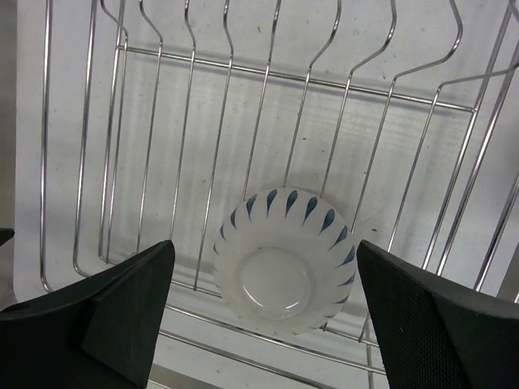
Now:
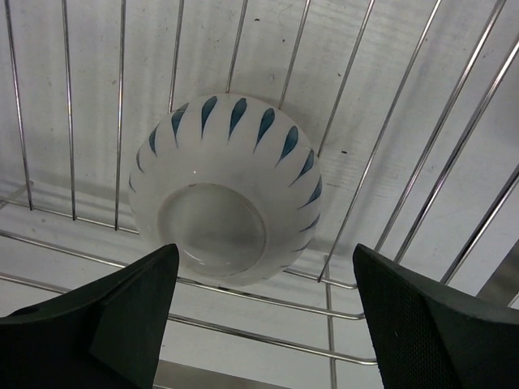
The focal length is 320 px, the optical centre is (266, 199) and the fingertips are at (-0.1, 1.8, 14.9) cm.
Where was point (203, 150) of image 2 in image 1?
[268, 224]
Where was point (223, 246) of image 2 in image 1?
[280, 295]
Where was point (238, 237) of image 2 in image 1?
[292, 287]
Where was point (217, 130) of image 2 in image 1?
[277, 211]
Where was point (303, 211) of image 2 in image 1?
[340, 270]
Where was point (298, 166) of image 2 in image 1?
[334, 236]
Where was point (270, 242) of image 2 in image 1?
[315, 293]
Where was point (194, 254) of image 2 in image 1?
[259, 301]
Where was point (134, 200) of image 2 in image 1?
[217, 261]
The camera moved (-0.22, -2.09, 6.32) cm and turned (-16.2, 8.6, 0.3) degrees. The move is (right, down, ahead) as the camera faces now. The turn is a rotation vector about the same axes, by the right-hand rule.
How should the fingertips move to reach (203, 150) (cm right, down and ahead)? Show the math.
Match in image 1: (268, 224)
Lens distortion: small
Without the rotation = (268, 224) rotated by (16.2, -8.6, -0.3) degrees = (219, 132)
Shift in y = 132 - 150 = -18 px
Pixels from centre = 132 - 199 = -67 px
Depth = (focal length * move down - pixels from centre * move ahead) / shift = (320 * (-2.09) - (-67) * 6.32) / (-18) = (-668.8 - (-423.44)) / (-18) = -245.36 / (-18) = 13.6 cm
Right of the camera = (x - centre x) * depth / focal length = (203 - 266) * 13.6 / 320 = -2.7 cm
Down from the camera = (y - centre y) * depth / focal length = (150 - 199) * 13.6 / 320 = -2.1 cm
Offset = (right, down, depth) - fingertips = (-2.7, -2.1, 13.6) - (-0.1, 1.8, 14.9) = (-2.6, -3.9, -1.3) cm
If I closed now, would that point be between the fingertips? no
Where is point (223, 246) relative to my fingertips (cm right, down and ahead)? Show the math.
Match in image 1: (280, 295)
Lens distortion: small
Without the rotation = (280, 295) rotated by (16.2, -8.6, -0.3) degrees = (232, 202)
Shift in y = 202 - 246 = -44 px
Pixels from centre = 202 - 199 = 3 px
Depth = (focal length * move down - pixels from centre * move ahead) / shift = (320 * (-2.09) - 3 * 6.32) / (-44) = (-668.8 - 18.96) / (-44) = -687.76 / (-44) = 15.6 cm
Right of the camera = (x - centre x) * depth / focal length = (223 - 266) * 15.6 / 320 = -2.1 cm
Down from the camera = (y - centre y) * depth / focal length = (246 - 199) * 15.6 / 320 = 2.3 cm
Offset = (right, down, depth) - fingertips = (-2.1, 2.3, 15.6) - (-0.1, 1.8, 14.9) = (-2.0, 0.5, 0.7) cm
If I closed now, would that point be between the fingertips? yes
